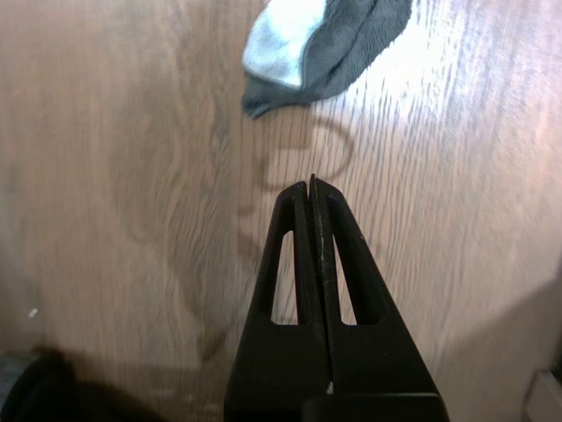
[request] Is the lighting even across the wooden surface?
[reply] No, there's bright glare and shadow.
[request] Depth reading at point (520, 38)?
[reply] approx. 37 centimetres
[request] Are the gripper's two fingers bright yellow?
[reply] No, they're black.
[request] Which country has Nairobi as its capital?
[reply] Nairobi is the capital of Kenya.
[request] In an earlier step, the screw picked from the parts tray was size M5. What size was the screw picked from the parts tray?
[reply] The screw was size M5.
[request] From where this photo was taken, how far away is point (274, 16)?
[reply] approx. 35 centimetres
[request] Which is the more distant of the cloth at (322, 40) and point (33, 297)?
[reply] point (33, 297)
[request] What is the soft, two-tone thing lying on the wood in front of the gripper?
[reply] It is a piece of cloth, partly dark grey and partly pale blue.
